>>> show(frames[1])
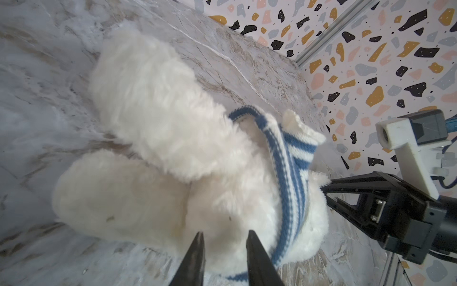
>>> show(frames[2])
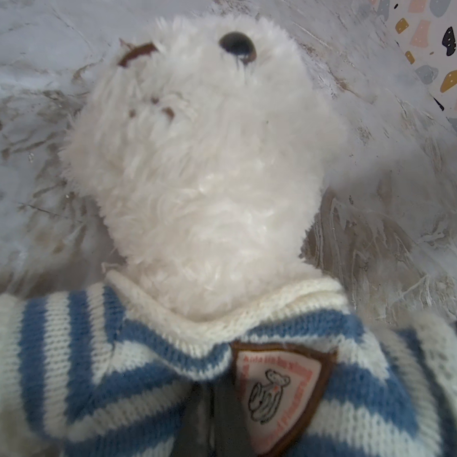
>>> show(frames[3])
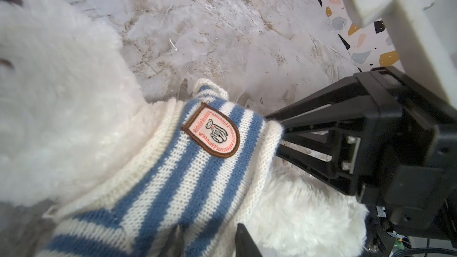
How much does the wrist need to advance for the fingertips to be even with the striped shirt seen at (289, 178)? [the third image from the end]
Approx. 0.023 m.
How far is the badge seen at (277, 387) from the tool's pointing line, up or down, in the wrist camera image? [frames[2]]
Up by 0.015 m.
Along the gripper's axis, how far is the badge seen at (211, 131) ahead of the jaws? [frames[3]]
Approx. 0.039 m.
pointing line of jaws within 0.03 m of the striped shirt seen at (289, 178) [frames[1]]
No.
